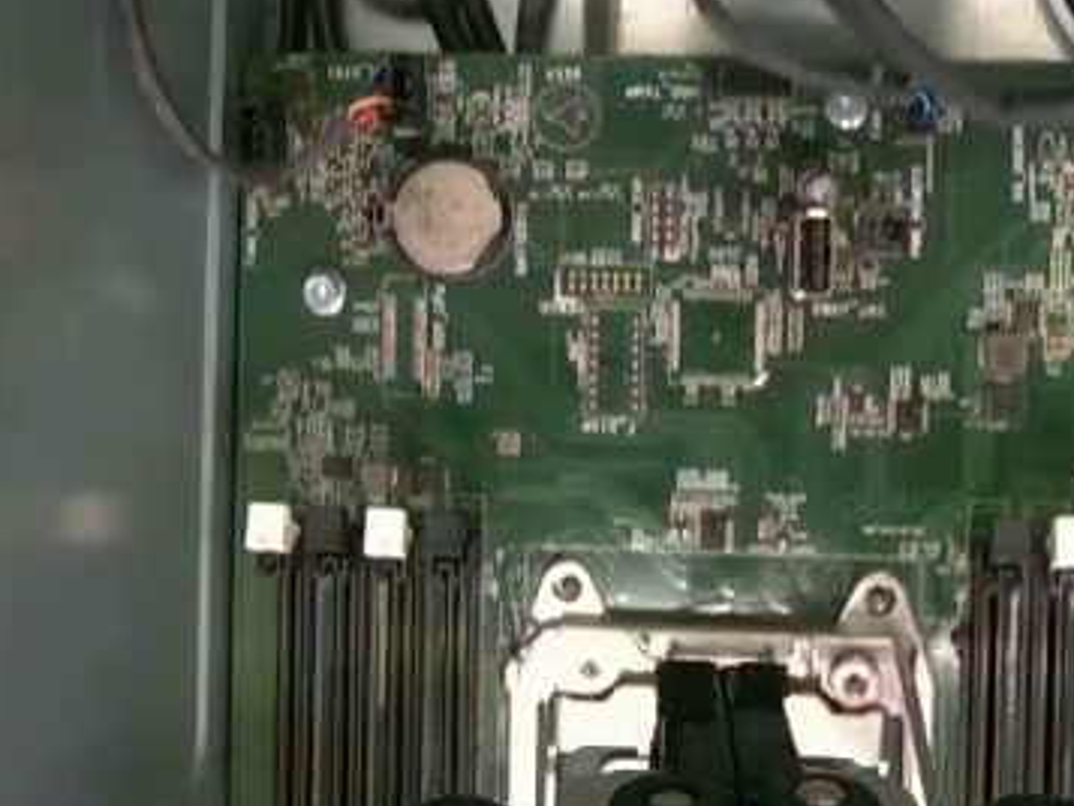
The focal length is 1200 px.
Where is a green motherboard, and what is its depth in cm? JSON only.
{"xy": [904, 392], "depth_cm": 21.2}
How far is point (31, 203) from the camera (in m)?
0.159
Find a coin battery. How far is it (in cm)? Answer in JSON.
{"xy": [446, 221], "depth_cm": 21.2}
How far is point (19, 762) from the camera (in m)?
0.159
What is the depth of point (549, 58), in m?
0.218
